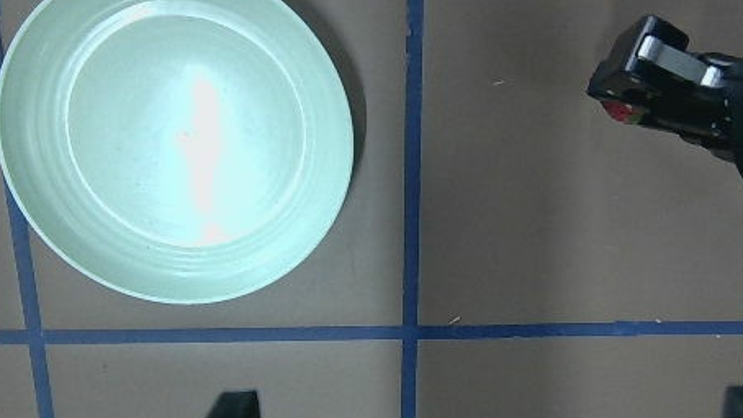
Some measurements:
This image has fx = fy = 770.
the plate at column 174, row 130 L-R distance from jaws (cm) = 17.1 left
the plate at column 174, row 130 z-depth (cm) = 44.7
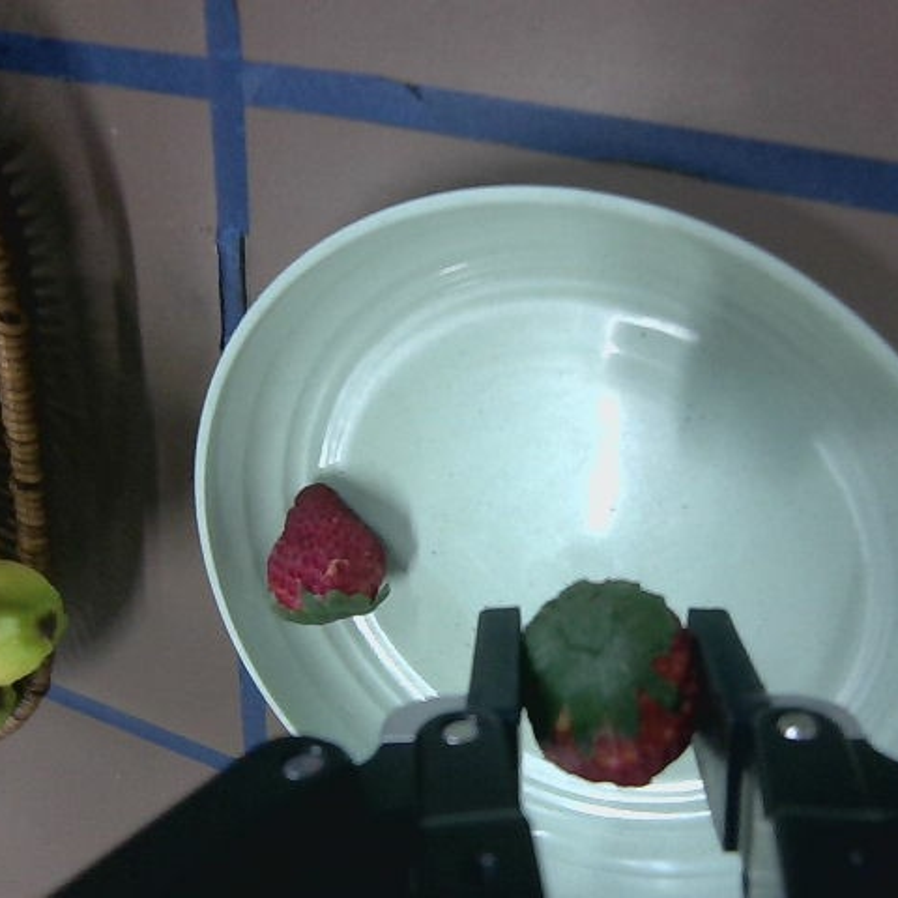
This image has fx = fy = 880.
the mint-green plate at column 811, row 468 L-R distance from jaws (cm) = 4.5 right
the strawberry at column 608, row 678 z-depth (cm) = 12.8
